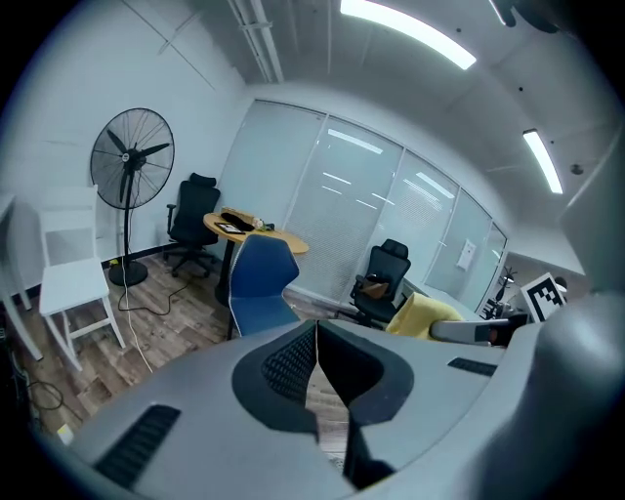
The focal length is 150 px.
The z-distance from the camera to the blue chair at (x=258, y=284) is 2.8 ft.
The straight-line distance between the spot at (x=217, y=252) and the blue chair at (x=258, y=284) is 4.6 ft.
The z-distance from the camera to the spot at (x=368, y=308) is 4.2 ft.
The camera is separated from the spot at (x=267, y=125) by 5.0 ft.
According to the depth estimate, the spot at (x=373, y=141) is 5.0 ft from the camera.
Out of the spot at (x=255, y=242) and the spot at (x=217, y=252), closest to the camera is the spot at (x=255, y=242).
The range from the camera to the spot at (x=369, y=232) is 5.7 ft.
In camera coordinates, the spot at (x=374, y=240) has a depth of 5.7 ft.
